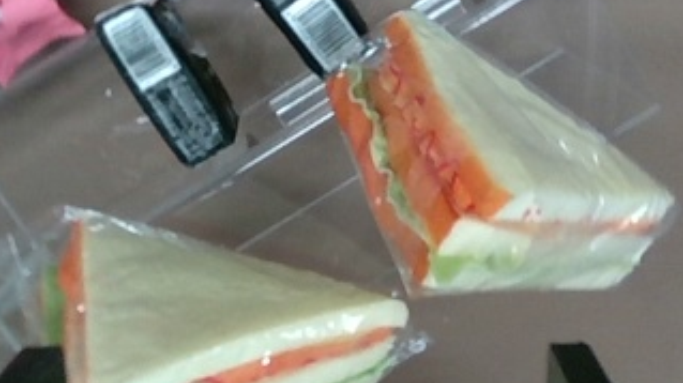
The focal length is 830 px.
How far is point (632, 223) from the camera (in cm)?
31.3
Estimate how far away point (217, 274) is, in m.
0.310
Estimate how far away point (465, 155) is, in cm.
24.7
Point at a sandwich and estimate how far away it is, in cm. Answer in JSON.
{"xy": [497, 191], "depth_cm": 23.1}
